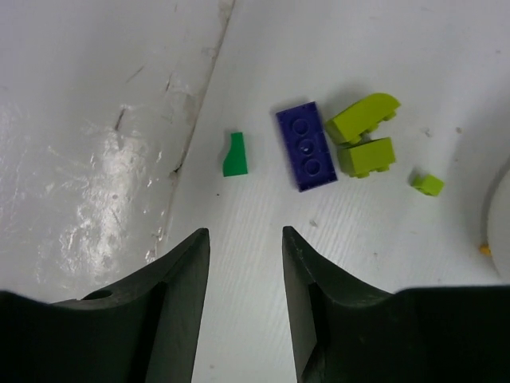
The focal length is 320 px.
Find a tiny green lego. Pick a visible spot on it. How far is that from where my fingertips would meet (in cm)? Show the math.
Where the fingertips would meet: at (245, 234), depth: about 14.9 cm
Tiny green lego: at (234, 155), depth: about 23.9 cm
Forward = object depth - fingertip depth = 23.9 - 14.9 = 9.0 cm
Right of the fingertips: about -1.1 cm
Down from the fingertips: about -4.8 cm
Straight-line distance = sqrt(forward^2 + right^2 + down^2) = sqrt(9.0^2 + (-1.1)^2 + (-4.8)^2) = 10.3 cm
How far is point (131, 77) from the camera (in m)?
0.24
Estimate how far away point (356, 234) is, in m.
0.26
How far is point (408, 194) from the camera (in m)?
0.26
